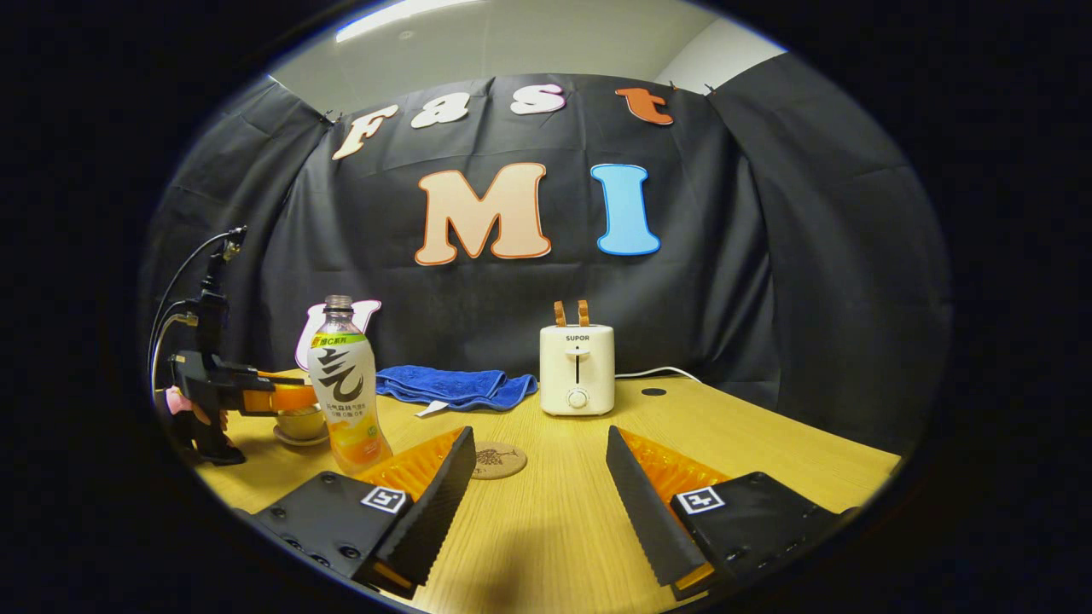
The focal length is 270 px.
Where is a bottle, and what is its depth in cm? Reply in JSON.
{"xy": [339, 355], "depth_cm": 18.4}
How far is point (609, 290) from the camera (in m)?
0.727
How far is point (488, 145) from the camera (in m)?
0.712
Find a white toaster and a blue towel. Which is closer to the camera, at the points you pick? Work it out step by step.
White toaster: at (574, 346), depth: about 46.0 cm
Blue towel: at (419, 385), depth: about 55.3 cm
Comparison: 46.0 < 55.3
Answer: white toaster
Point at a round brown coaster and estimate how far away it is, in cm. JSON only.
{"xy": [502, 459], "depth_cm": 30.1}
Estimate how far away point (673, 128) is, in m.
0.682
